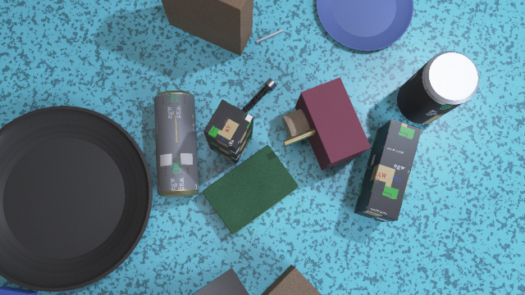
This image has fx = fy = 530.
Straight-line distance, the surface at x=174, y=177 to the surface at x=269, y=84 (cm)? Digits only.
18.2
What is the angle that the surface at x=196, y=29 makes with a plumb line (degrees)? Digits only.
0
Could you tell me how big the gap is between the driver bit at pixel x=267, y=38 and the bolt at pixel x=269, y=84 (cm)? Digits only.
5.5
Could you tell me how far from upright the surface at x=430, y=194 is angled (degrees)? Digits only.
90
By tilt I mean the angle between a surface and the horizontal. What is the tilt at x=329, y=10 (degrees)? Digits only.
14
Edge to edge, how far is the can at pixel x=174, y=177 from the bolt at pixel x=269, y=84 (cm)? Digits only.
6.0
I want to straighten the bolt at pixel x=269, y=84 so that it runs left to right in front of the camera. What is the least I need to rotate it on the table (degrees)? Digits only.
47
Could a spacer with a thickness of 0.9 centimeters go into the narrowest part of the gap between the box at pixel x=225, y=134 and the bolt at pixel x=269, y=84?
Yes.
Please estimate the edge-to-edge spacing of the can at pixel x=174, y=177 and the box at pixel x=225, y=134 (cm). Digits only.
1.6
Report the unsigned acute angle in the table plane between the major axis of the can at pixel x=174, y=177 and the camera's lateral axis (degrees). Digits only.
86
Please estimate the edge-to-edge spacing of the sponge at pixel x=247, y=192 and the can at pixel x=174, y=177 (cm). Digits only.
0.5
